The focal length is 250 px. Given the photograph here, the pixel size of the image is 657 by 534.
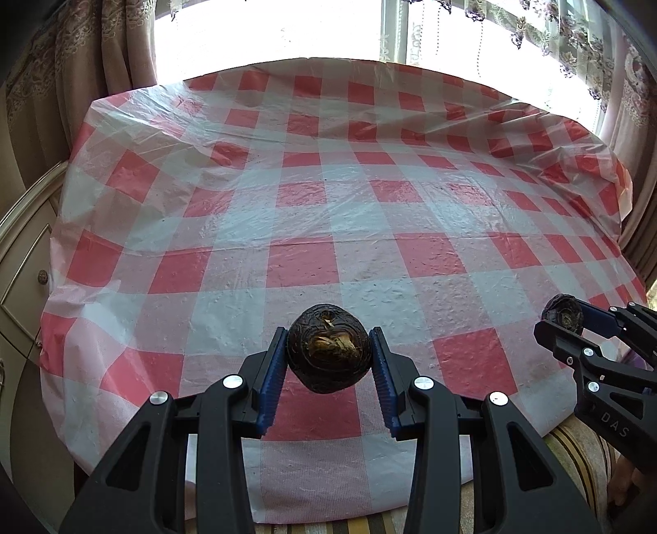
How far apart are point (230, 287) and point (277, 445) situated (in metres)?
0.123

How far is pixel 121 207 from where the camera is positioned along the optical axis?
0.201 m

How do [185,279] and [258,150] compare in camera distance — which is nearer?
[185,279]

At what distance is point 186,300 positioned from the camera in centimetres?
18.0

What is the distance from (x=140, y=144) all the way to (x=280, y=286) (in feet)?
0.853

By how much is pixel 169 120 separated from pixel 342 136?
30.2 cm

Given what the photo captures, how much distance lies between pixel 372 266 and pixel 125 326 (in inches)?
8.49

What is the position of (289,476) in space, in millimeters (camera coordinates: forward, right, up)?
(100, -21, -107)

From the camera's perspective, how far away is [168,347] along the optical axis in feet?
0.495

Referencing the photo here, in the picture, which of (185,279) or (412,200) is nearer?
(185,279)

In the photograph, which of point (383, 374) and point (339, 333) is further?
point (339, 333)

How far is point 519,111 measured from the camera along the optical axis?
395 mm

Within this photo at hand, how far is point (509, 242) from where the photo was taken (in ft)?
0.754

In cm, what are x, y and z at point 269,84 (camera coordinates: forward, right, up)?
(39.7, -12.2, 38.1)

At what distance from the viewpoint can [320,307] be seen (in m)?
0.122

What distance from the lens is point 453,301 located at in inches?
7.08

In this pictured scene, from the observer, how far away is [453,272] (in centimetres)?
20.0

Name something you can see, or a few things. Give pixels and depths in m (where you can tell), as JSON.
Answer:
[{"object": "red-and-white checked plastic cloth", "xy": [329, 214], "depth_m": 0.254}, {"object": "knob", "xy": [43, 277]}]
